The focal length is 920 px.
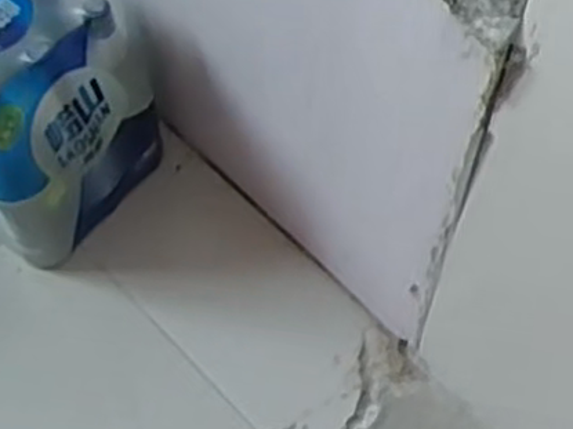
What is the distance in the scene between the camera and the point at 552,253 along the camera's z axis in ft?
3.140

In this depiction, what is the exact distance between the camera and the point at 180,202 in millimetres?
1047

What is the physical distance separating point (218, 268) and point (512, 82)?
1.830 ft

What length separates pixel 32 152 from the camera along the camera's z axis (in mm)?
866

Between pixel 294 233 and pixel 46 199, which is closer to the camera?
pixel 46 199

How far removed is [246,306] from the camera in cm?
100.3

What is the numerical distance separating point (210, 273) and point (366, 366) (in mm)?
202

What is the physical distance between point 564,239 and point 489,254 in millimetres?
78

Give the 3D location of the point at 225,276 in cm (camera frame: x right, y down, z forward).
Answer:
(-6.8, 6.8, 103.0)

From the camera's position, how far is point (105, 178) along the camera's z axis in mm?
986

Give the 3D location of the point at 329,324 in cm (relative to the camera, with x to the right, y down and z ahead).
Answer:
(4.5, 11.5, 98.2)

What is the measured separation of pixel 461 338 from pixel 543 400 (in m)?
0.105

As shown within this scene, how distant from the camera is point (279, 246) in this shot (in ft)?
3.378

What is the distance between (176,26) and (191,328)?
1.093 feet

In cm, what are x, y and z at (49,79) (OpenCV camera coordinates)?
(-21.8, -12.4, 83.3)

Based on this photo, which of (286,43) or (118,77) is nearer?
(118,77)

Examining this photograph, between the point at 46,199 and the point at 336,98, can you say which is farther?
the point at 336,98

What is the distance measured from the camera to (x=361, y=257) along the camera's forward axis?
3.217 ft

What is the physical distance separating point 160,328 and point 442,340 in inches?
11.78

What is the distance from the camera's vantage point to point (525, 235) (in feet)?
3.128

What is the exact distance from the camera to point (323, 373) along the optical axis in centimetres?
95.7
